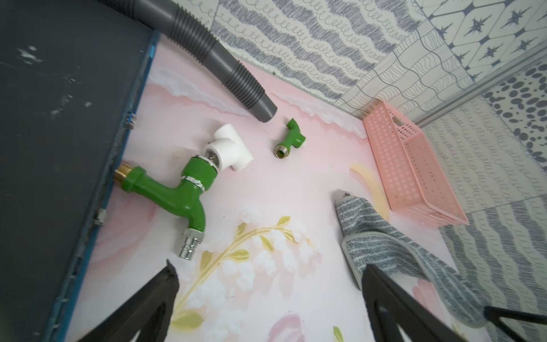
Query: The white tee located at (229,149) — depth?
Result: 26.5 cm
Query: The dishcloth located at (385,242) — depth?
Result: 34.3 cm
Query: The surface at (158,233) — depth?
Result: 21.0 cm
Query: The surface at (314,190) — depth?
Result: 37.7 cm
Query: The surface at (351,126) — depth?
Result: 59.8 cm
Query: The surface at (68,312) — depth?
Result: 15.3 cm
